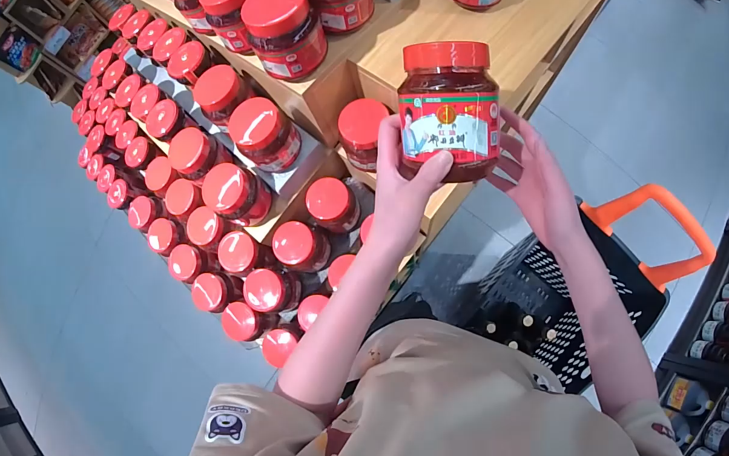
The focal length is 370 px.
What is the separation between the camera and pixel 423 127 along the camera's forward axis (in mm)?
272

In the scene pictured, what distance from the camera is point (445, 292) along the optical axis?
1371 mm

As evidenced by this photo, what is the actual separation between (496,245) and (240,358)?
1.078 m

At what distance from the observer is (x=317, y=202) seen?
0.702 metres

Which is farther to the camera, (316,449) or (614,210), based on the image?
(614,210)

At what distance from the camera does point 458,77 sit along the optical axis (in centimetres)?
27.3

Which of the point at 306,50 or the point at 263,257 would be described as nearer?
the point at 306,50

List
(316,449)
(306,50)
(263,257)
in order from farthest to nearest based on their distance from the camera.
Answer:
(263,257)
(306,50)
(316,449)

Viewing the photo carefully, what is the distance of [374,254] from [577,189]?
1381 mm

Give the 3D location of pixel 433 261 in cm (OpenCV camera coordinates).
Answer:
(26.2, 12.7, 140.1)

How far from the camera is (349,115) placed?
50.6 centimetres

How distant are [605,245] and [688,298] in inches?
44.88

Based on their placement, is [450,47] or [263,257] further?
[263,257]

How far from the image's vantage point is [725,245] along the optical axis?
3.823 feet

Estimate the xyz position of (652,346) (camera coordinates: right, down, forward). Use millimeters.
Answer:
(1333, 539, 1286)

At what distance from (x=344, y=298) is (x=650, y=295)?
0.843m

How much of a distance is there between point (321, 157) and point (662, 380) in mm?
1652

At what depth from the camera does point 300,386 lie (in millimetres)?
345

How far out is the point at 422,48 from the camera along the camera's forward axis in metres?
0.264

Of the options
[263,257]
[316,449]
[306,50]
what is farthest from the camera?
[263,257]

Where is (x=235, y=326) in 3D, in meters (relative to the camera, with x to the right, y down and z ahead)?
(-0.248, 0.181, 0.658)

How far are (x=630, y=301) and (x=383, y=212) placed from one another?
2.852 feet

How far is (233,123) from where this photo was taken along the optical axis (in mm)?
475
